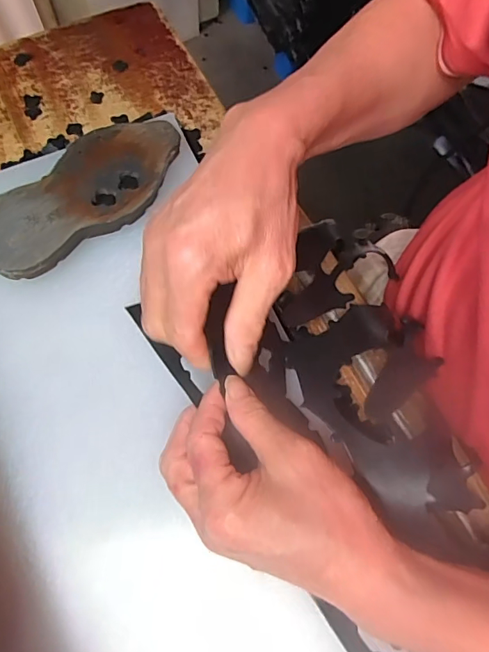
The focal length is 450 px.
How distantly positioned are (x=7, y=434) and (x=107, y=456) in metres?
0.07

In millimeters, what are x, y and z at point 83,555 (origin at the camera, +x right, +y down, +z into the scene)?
(-103, 145, 289)

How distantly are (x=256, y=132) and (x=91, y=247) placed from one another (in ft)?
0.58

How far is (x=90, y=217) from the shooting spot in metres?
0.34

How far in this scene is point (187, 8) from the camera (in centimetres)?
154.8

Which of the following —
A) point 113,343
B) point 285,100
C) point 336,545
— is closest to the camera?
point 336,545

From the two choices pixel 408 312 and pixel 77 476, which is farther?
pixel 408 312

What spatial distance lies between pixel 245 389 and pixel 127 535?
12.4 cm

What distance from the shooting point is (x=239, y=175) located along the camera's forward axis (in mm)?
232

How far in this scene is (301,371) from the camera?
31.5cm

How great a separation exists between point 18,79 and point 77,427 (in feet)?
1.17

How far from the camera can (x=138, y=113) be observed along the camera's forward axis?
43.2 centimetres

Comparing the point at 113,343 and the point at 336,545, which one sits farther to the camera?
the point at 113,343

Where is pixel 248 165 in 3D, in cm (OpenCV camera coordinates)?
(0.1, -8.4, 23.4)

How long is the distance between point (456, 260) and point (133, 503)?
0.28m

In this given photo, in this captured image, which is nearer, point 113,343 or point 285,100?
point 285,100

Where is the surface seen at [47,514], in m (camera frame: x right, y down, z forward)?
(-0.129, 0.123, 0.295)

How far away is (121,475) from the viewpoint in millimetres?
308

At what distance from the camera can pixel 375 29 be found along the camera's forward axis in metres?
0.29

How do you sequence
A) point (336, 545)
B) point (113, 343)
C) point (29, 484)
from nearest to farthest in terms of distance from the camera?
point (336, 545), point (29, 484), point (113, 343)

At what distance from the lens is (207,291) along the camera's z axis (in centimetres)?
23.6

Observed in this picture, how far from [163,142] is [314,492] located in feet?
0.94

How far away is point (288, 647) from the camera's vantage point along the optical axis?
0.28 metres
